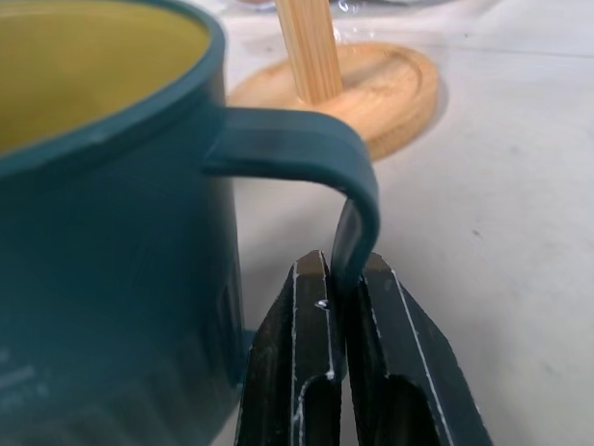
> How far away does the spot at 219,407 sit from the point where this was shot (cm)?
roughly 9.4 centimetres
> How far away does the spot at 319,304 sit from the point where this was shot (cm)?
roughly 7.0 centimetres
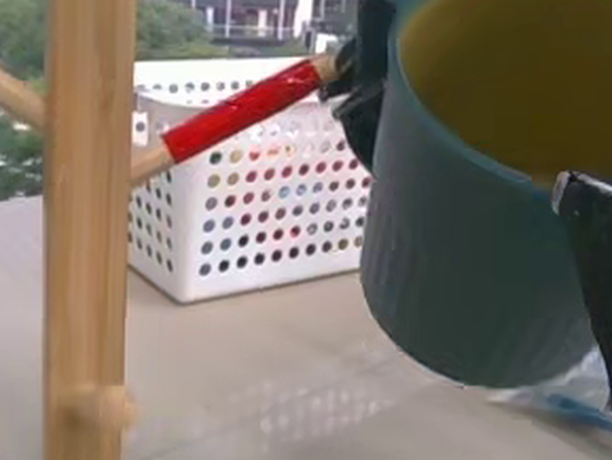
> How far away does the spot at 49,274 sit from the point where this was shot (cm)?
roughly 21.3 centimetres
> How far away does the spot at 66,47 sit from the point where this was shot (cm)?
roughly 19.0 centimetres
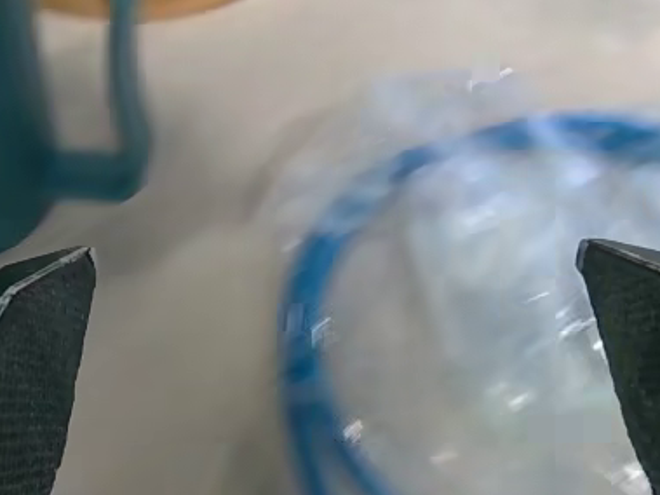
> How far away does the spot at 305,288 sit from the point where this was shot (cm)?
roughly 15.6 centimetres
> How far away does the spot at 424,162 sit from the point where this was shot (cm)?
roughly 19.0 centimetres
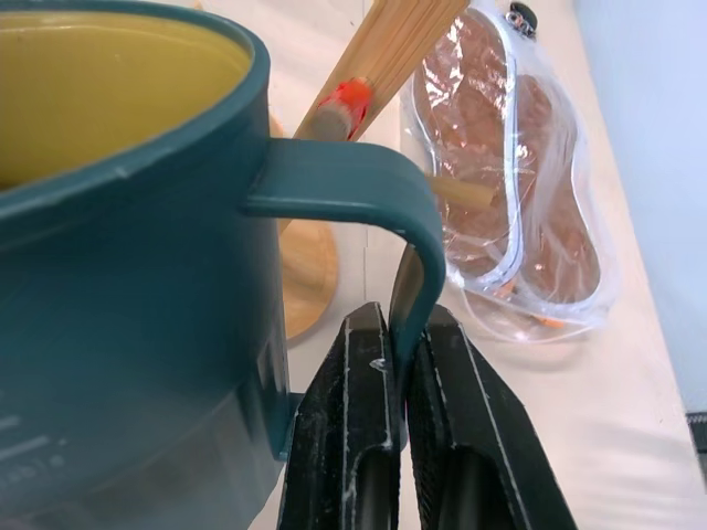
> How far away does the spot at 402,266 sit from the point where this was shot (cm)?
roughly 7.5 centimetres
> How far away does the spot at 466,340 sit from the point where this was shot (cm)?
roughly 7.3 centimetres
